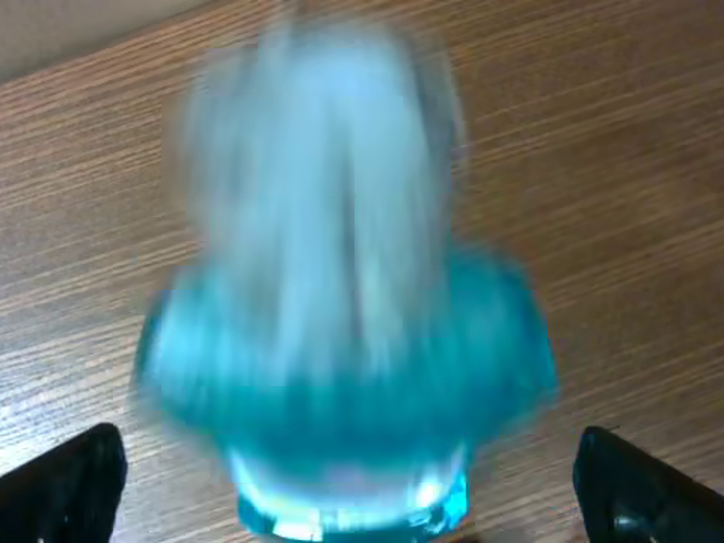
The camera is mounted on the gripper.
Q: If you measured straight from the surface at x=474, y=91 to the surface at x=178, y=192 with a ruler, what would you get?
(A) 5.6in
(B) 2.8in
(C) 4.0in
A: A
Q: Find the distance between the surface at x=133, y=361 and the camera.
(A) 8.0in
(B) 2.1in
(C) 4.1in
(D) 15.7in
A: A
Q: What is the Euclidean distance between the surface at x=438, y=41 and the surface at x=525, y=320?
(A) 5.4in
(B) 3.3in
(C) 1.2in
(D) 2.0in
A: A
Q: How far apart are the surface at x=133, y=361 and the surface at x=180, y=163 in real space, point to point?
(A) 2.3in
(B) 1.4in
(C) 0.9in
(D) 3.5in
A: D
Q: Guess how far the surface at x=246, y=290 is from the lens.
(A) 7.9in
(B) 5.6in
(C) 11.1in
(D) 15.7in
A: A
Q: I'd like the distance from the camera to the surface at x=178, y=192.
(A) 29.0in
(B) 8.6in
(C) 15.7in
A: B
